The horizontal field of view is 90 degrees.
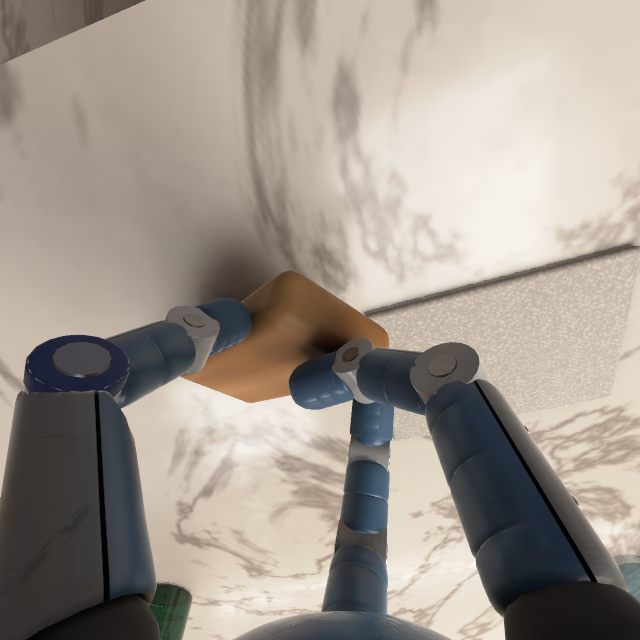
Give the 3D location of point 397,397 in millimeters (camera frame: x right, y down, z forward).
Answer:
(22, 22, 88)

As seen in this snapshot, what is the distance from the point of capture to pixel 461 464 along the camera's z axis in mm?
60

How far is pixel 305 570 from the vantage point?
39.5cm

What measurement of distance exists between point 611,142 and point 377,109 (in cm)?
13.2

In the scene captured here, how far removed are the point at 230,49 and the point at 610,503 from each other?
0.521 m

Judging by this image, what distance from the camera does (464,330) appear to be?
22.2cm

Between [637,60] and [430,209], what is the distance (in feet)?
0.381

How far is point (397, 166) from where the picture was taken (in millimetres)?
178

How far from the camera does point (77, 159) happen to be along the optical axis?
172 millimetres

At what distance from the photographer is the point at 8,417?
26.0cm

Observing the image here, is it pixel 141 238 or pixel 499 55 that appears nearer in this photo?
pixel 499 55

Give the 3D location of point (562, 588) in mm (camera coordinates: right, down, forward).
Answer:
(31, 35, 41)

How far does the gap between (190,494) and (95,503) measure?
0.319m

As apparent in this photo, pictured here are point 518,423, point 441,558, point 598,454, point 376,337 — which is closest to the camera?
point 518,423

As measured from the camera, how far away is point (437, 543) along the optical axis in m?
0.373

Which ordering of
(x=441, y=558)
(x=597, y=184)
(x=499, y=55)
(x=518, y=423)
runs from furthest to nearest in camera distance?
(x=441, y=558)
(x=597, y=184)
(x=499, y=55)
(x=518, y=423)

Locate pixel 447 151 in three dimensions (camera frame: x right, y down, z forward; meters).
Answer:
(0.071, -0.093, 0.175)

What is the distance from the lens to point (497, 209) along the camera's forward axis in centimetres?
19.1

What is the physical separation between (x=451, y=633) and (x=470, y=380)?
67.4 centimetres

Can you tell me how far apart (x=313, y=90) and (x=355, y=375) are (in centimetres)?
14.7

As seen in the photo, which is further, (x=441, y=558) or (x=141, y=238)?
(x=441, y=558)

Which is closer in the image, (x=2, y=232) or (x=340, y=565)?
(x=340, y=565)

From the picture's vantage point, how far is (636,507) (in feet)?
1.141
